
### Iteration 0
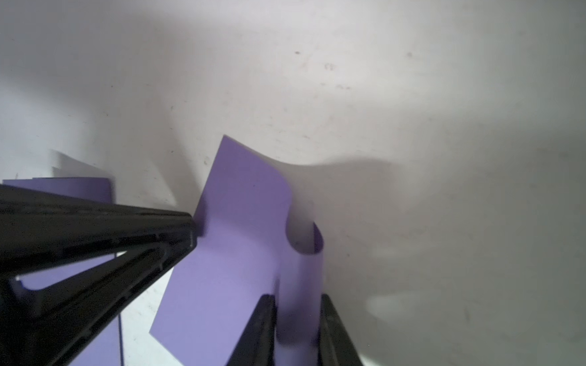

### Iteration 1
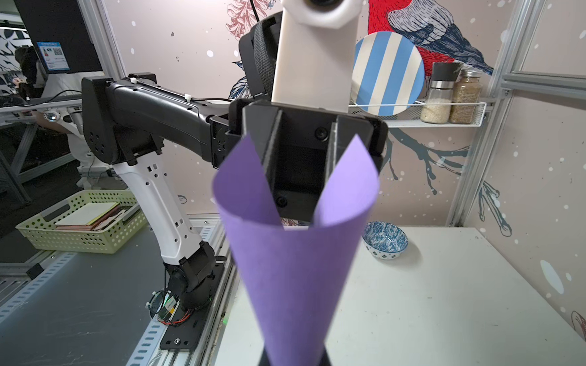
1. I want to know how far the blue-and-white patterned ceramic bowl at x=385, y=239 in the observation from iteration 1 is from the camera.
approximately 655 mm
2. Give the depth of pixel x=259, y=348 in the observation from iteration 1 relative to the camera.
approximately 443 mm
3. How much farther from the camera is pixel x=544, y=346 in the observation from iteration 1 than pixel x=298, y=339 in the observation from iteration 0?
356 mm
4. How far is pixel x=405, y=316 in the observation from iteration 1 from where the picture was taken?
approximately 484 mm
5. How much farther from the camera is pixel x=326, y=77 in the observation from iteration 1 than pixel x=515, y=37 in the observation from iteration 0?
60 mm
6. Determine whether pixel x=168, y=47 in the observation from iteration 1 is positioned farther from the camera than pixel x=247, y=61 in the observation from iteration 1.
yes
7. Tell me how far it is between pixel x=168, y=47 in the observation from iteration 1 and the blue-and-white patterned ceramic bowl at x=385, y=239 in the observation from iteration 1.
approximately 771 mm
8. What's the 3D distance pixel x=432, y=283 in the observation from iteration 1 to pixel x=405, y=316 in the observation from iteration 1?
approximately 127 mm
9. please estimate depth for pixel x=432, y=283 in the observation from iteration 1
approximately 551 mm
